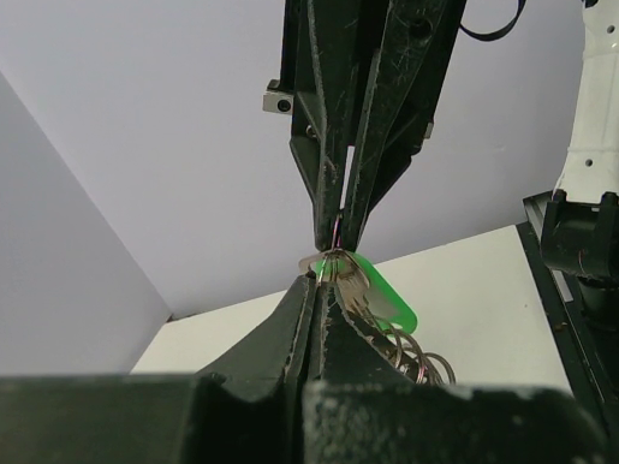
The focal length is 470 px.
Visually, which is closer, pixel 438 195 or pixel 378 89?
pixel 378 89

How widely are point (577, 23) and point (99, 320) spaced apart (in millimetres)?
889

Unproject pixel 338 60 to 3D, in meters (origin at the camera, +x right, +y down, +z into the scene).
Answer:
(0.010, -0.058, 0.160)

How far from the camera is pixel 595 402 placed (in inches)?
16.47

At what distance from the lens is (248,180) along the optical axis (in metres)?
0.833

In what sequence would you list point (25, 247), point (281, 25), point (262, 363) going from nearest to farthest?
point (262, 363) → point (281, 25) → point (25, 247)

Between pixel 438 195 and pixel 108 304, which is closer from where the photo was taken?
pixel 438 195

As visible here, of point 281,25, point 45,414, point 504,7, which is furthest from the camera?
point 281,25

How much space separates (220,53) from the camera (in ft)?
2.399

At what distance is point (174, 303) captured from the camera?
40.06 inches

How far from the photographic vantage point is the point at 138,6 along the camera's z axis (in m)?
0.721

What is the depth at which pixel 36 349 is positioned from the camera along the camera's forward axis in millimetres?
738

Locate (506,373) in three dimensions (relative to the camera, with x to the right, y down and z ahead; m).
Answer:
(0.209, 0.150, 0.488)

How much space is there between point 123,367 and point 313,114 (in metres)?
0.817

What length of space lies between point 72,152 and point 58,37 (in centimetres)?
19.8

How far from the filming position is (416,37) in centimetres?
16.2

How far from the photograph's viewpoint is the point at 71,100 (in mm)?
823

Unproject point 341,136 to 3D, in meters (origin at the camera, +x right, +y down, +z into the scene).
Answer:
(0.011, -0.032, 0.158)

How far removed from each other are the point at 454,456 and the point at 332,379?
0.046 meters

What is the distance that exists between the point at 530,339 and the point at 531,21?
0.423 m

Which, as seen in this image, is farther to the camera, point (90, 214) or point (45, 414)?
point (90, 214)

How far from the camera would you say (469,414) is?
0.104 ft

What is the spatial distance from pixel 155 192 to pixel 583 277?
71.1 cm
